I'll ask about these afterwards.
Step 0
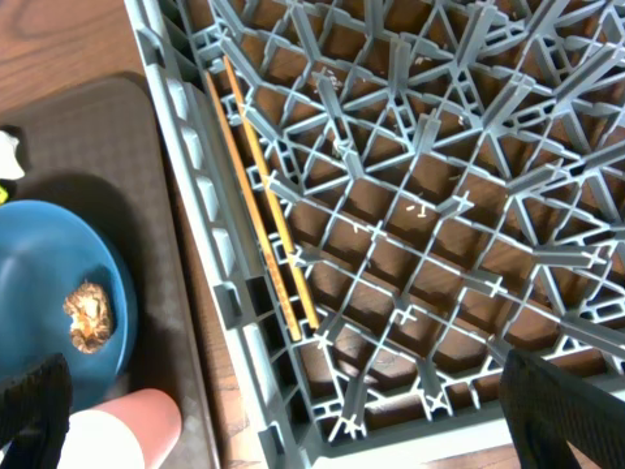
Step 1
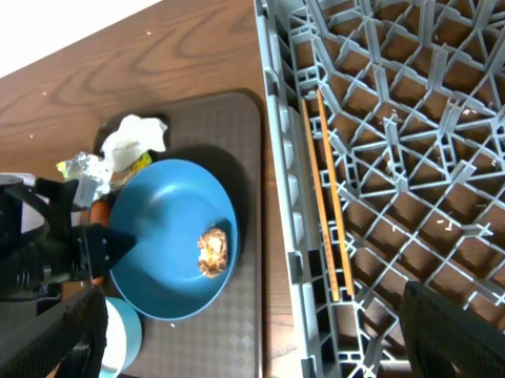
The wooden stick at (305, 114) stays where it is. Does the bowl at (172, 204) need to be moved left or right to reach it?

Right

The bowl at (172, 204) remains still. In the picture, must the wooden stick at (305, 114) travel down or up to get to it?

Down

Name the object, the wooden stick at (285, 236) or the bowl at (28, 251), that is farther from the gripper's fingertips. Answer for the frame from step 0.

The bowl

